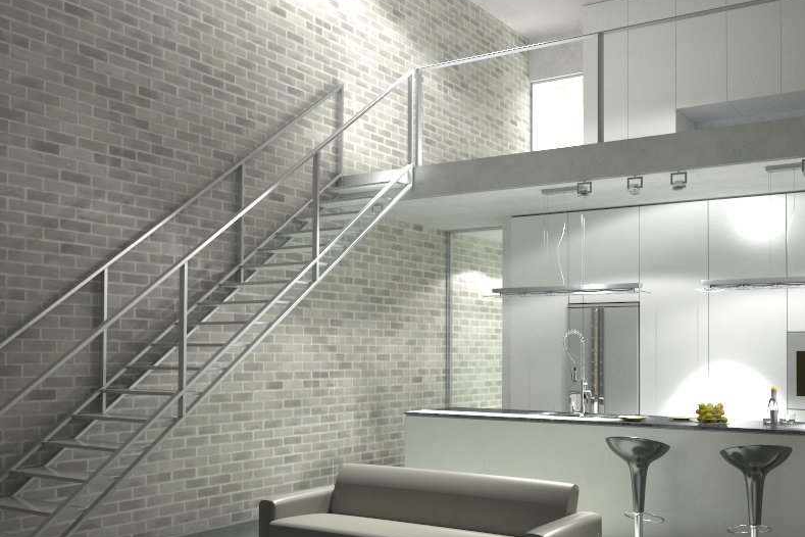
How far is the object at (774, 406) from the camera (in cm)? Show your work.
Opposite edges: (772, 386), (775, 427)
Physical size ~ 31.2 cm
Size in the image = sqrt((775 - 772)**2 + (427 - 386)**2) = 41 px
Focal length ~ 900 px
Depth = focal length * physical size / size in the image = 900 * 31.2 / 41 = 684.9 cm
